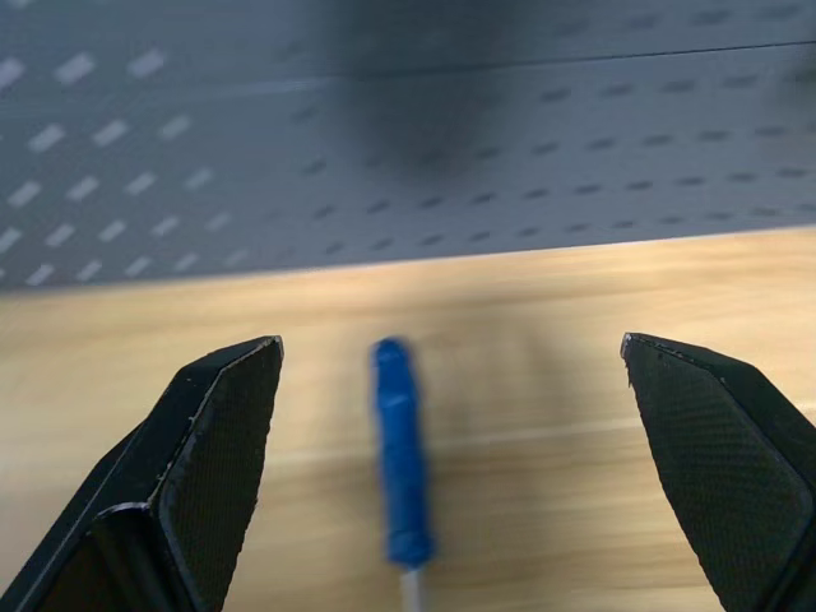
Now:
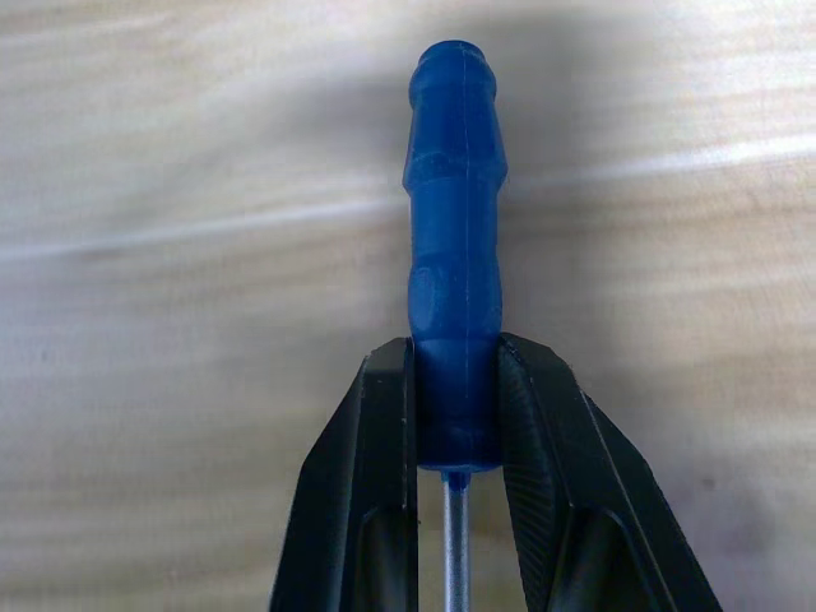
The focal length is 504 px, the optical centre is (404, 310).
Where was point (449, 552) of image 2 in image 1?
out of view
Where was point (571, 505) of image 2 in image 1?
on the gripper
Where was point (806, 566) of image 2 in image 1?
out of view
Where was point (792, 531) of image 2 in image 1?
out of view
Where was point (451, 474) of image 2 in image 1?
on the gripper
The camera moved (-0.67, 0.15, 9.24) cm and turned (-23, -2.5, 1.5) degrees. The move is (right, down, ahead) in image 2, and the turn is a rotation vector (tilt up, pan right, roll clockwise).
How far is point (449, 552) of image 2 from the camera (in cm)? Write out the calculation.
Match in image 1: out of view, so can't triangulate
Depth ~ 8.9 cm
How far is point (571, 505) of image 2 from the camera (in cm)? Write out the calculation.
Match in image 1: it moves with the camera, so can't triangulate
Depth ~ 6.0 cm
